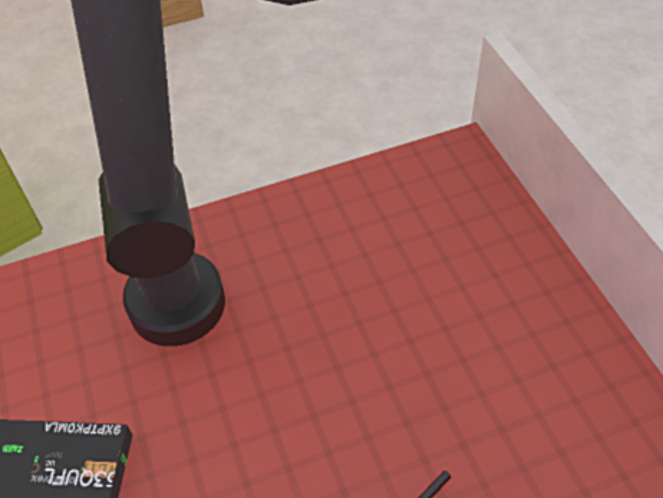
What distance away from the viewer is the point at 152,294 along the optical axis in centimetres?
69.6

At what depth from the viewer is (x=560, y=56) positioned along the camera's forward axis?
204.1cm

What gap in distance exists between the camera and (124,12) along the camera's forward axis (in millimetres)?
464

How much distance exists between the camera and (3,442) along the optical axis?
0.656 metres

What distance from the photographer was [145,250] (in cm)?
62.1

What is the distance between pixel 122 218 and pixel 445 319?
0.324 metres

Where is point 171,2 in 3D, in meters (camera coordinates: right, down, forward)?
(-0.451, -0.696, 2.126)

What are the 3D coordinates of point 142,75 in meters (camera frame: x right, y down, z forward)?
(-0.126, -0.116, 0.504)

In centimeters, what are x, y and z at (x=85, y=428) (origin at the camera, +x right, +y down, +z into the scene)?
(-21.4, 15.6, 66.1)

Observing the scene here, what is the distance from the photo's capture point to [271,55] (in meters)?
2.087

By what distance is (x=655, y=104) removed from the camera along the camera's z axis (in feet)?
6.286

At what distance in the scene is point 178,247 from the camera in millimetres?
629

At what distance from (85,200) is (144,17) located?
54.72 inches

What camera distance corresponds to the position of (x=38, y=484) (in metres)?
0.632
